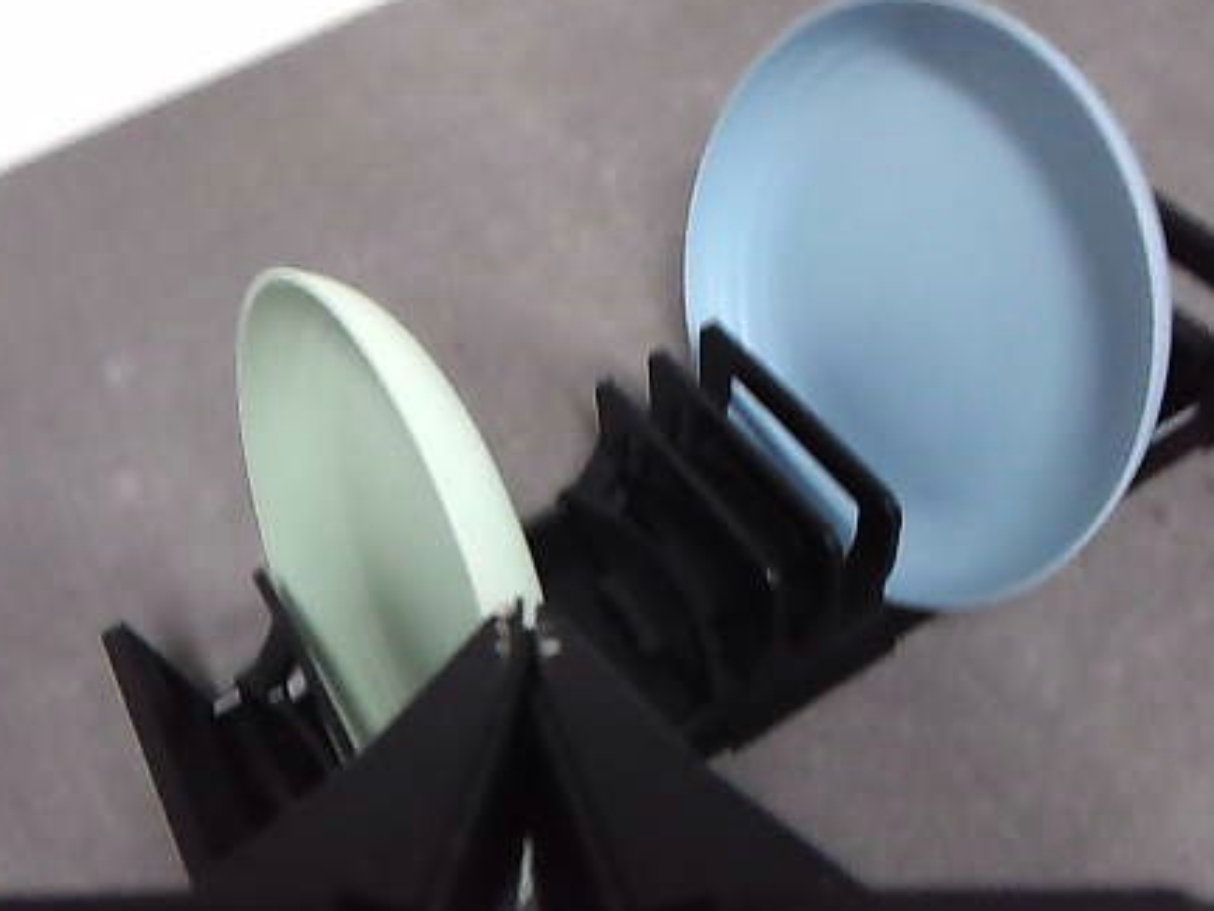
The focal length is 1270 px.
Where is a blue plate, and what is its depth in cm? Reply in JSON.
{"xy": [925, 234], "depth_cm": 43.7}
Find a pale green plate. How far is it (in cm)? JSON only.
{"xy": [394, 541], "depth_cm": 42.3}
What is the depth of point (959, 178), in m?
0.423
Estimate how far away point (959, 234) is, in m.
0.427
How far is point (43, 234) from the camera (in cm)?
69.5
